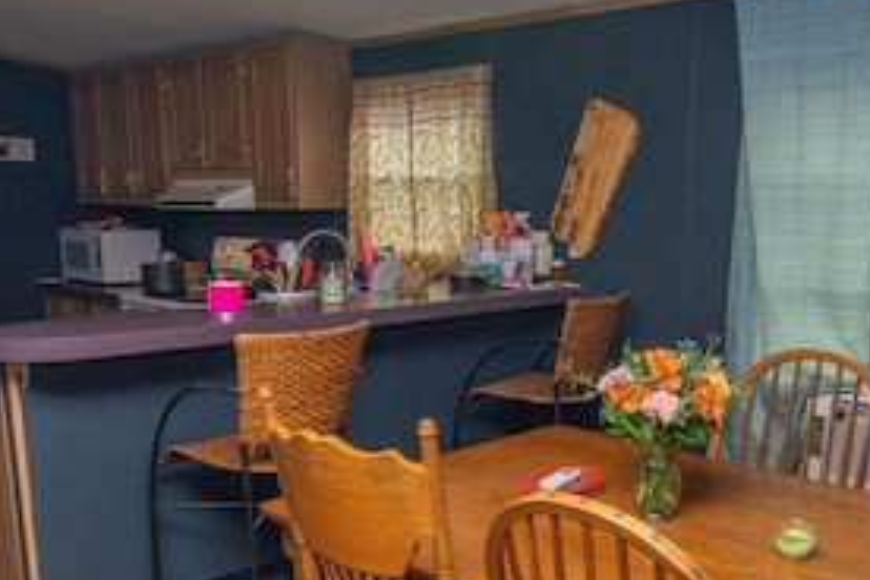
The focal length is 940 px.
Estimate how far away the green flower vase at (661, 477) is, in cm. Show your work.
Endpoints: (658, 442), (658, 522)
Actual size ≈ 16.7 cm
Size in pixels = 522 − 442 = 80 px
Depth = focal length × actual size ÷ size in pixels = 940 × 16.7 ÷ 80 = 196.2 cm
